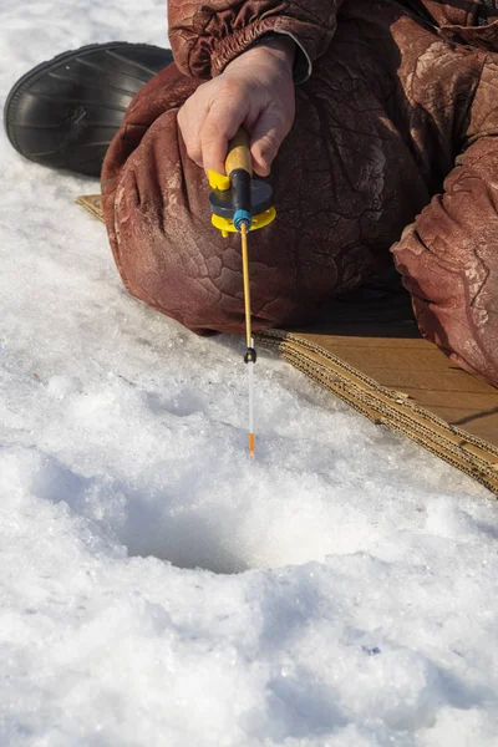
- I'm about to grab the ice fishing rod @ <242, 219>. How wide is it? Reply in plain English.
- Around 0.05 m across.
